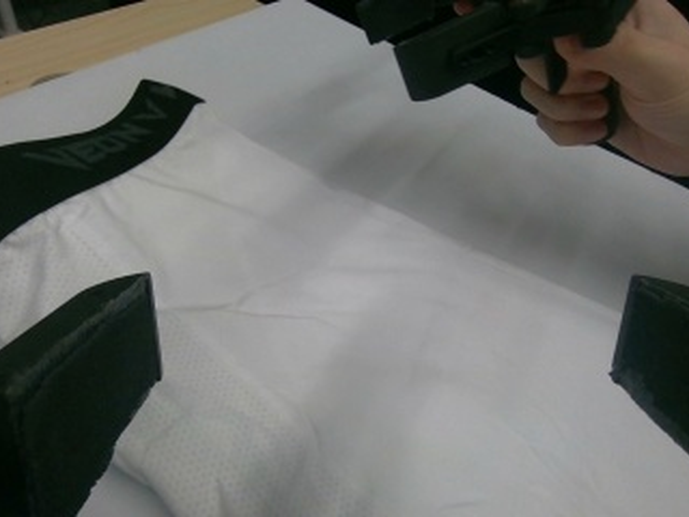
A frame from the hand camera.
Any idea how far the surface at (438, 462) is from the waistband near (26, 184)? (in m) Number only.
0.202

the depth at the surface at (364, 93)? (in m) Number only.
0.374

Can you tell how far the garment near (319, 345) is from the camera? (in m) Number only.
0.215

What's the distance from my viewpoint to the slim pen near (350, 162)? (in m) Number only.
Not visible

